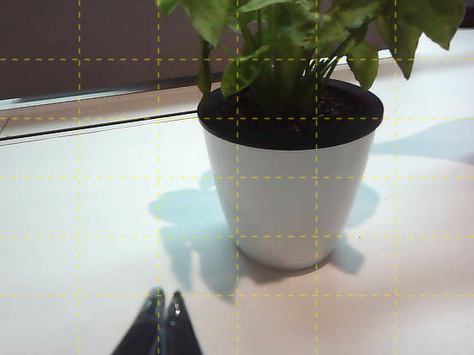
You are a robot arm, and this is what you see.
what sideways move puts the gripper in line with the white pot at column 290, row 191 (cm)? 6.3 cm to the right.
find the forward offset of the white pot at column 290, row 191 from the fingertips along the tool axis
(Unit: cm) 14.8 cm.
